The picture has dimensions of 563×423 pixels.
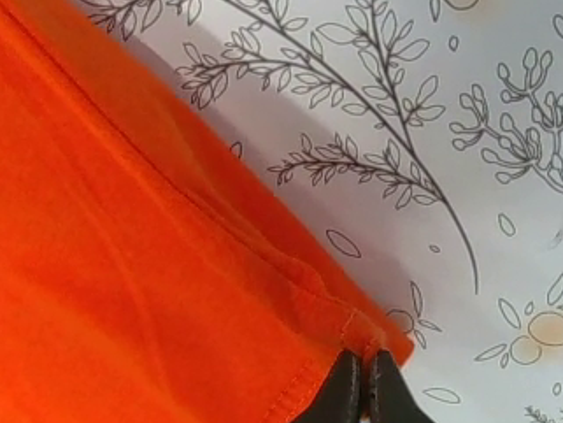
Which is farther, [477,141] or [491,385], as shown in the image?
[491,385]

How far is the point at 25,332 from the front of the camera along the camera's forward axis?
20.8 centimetres

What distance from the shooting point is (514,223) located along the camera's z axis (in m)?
0.17

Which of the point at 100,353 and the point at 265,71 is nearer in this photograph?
the point at 265,71

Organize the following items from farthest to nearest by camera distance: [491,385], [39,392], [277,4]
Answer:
[39,392]
[491,385]
[277,4]

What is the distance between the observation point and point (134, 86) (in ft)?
0.56

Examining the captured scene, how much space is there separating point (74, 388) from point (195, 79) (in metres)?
0.10

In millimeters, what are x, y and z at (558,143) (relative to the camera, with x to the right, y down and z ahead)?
(66, -17, 160)

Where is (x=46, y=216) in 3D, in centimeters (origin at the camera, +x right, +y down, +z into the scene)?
(-5.9, 0.2, 18.5)

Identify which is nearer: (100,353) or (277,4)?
(277,4)

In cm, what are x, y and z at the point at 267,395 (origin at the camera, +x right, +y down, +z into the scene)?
(-0.4, 5.1, 19.1)

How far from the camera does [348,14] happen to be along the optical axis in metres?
0.16

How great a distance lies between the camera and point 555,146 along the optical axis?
0.527 feet

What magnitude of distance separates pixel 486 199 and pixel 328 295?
1.84 inches

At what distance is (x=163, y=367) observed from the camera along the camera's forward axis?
19.9 cm

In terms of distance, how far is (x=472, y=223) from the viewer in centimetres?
17.4

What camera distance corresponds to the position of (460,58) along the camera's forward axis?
15.7 centimetres

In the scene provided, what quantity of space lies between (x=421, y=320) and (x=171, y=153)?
0.266 feet

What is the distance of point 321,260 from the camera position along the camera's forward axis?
181mm

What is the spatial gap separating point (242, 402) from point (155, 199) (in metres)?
0.07

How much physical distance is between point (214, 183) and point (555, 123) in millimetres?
83

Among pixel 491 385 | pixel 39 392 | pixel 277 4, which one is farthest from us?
pixel 39 392

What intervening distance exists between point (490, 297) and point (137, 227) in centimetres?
9.4
